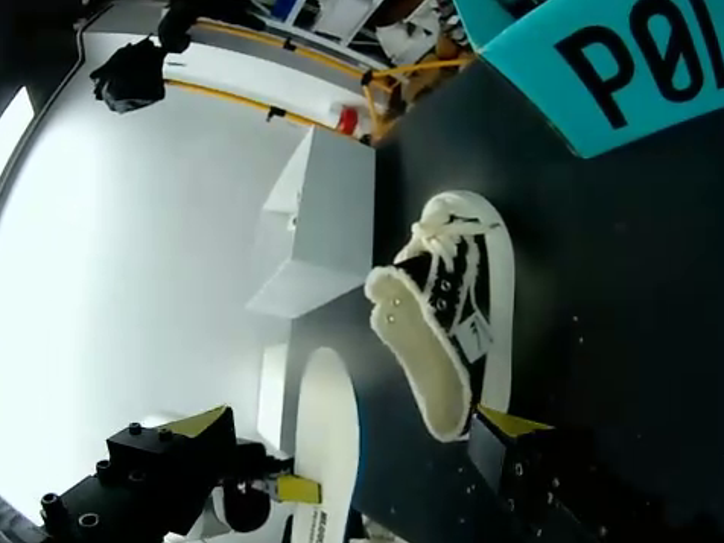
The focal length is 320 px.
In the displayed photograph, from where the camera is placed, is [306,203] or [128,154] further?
[128,154]

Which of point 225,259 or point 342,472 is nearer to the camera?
point 342,472

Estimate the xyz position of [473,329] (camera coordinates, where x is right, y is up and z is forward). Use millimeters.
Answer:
(93, -47, 254)

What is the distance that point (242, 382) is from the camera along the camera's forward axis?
149.7cm

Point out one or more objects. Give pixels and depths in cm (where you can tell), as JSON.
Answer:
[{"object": "teal shoebox", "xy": [625, 44]}, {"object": "shoe", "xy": [457, 318], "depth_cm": 25.0}, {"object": "white box", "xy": [308, 221], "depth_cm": 49.9}]

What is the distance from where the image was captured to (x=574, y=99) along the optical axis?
0.175 meters

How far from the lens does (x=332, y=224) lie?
52.2 centimetres

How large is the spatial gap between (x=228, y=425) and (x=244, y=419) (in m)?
1.608

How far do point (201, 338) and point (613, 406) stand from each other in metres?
1.638

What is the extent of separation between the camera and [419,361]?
0.294m

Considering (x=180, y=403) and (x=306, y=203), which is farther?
(x=180, y=403)

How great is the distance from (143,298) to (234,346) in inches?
21.37

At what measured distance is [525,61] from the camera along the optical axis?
0.159 meters

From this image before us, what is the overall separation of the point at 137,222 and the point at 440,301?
172.5cm

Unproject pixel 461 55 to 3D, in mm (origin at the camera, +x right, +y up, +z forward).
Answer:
(592, 1302, 1538)

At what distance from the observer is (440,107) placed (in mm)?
462

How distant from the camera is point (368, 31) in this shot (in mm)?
2069

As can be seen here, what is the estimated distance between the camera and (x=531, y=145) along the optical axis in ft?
0.963
